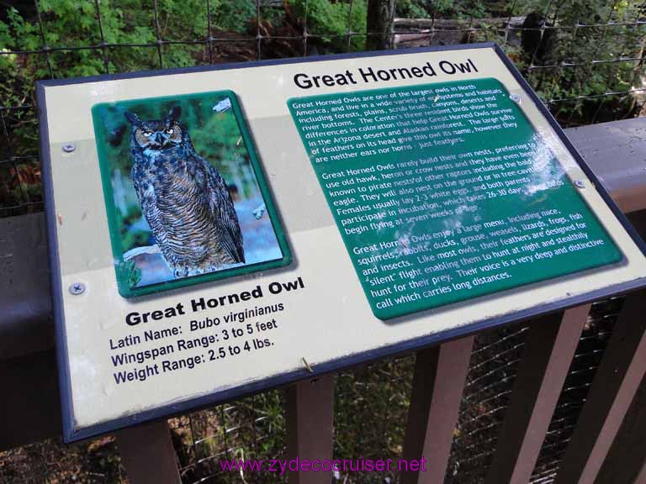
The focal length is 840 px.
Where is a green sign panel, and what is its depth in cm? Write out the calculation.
Pixel: (447, 194)
Edges: (298, 128), (616, 262)
Size in the image = √((616 − 298)² + (262 − 128)²) = 345 px
Real size ≈ 37.0 cm
Distance = focal length × real size ÷ size in the image = 840 × 37.0 ÷ 345 = 90.1 cm
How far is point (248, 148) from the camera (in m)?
0.87
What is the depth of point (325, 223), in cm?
84.1
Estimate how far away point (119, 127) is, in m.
0.84
